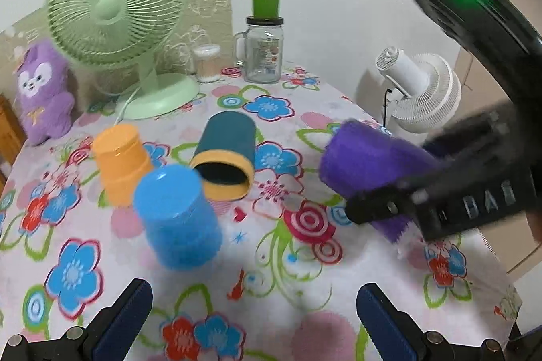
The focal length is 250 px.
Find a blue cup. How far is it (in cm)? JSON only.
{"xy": [178, 219], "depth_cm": 16.2}
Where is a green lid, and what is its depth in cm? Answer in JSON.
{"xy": [265, 7], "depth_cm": 34.1}
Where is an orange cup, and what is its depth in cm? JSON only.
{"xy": [121, 163], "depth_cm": 21.6}
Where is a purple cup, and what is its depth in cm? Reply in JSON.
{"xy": [365, 167], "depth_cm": 13.4}
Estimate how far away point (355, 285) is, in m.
0.20
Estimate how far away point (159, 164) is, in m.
0.31
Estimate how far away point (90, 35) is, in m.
0.21
